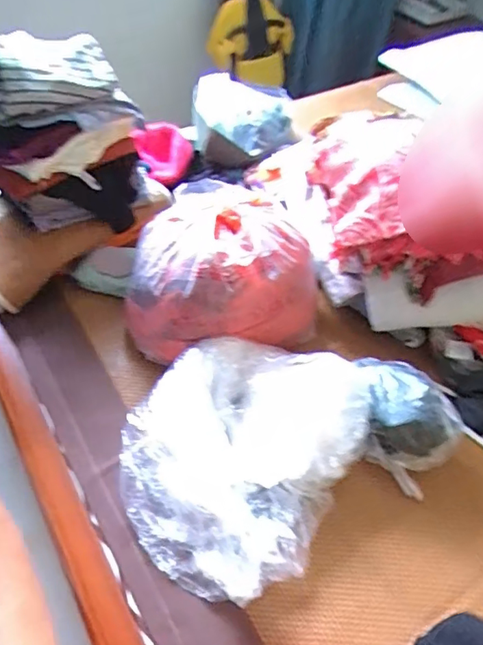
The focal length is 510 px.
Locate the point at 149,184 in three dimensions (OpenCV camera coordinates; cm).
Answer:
(-23.4, -34.7, 129.3)

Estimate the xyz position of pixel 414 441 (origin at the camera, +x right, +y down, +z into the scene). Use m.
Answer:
(0.306, 0.212, 0.908)

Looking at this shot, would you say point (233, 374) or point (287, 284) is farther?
point (287, 284)

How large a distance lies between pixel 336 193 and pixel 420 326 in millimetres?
334

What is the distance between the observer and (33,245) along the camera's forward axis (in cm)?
116.1

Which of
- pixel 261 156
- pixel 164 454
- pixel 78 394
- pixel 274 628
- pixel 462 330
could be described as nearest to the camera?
pixel 274 628

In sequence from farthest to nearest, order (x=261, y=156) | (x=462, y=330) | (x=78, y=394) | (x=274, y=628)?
(x=261, y=156), (x=462, y=330), (x=78, y=394), (x=274, y=628)

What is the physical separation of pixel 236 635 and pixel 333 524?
0.236m

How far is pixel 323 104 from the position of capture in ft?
5.927

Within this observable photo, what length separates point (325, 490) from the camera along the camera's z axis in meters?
0.875

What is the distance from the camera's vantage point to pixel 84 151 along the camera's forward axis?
1115 mm

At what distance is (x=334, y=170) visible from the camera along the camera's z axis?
1098 millimetres

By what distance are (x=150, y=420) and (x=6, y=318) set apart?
1.679ft

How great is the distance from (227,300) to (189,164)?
0.699 metres

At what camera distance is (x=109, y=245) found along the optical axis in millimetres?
1221

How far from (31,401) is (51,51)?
2.469ft

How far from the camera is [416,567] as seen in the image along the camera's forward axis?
0.853 metres

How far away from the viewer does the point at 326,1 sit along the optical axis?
216.0cm

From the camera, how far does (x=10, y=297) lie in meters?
1.185

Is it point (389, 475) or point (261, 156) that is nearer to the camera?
point (389, 475)

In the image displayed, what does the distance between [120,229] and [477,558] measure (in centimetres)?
100.7

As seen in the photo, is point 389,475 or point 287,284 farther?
point 287,284

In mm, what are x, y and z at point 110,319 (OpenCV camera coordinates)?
(-290, -7, 1118)
